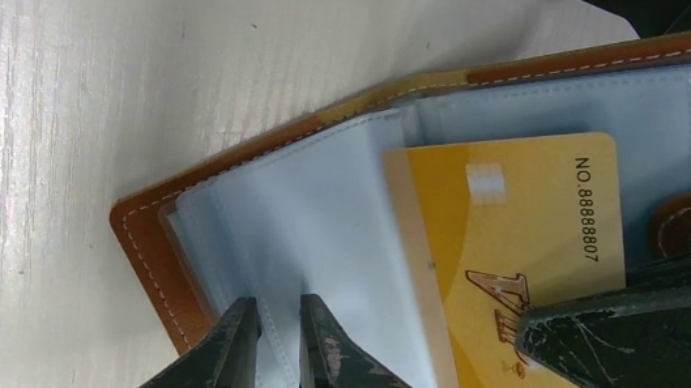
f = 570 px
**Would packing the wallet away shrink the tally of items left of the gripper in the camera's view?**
No.

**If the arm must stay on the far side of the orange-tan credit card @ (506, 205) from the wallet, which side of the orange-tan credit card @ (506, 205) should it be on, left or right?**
Left.

